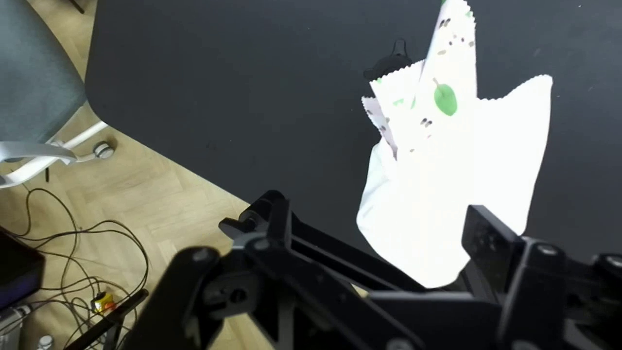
Pixel (242,271) lies at roughly 11.3 cm from the camera.
In camera coordinates, pixel (590,78) has a depth of 37.3 cm.
Pixel (76,226) has a depth from the camera of 172.0 cm.
Pixel (279,236) has a depth from the camera of 12.5 cm.
The range from the camera to pixel (196,189) is 147.5 cm.
The distance from the camera to pixel (342,99) is 45.1 cm.
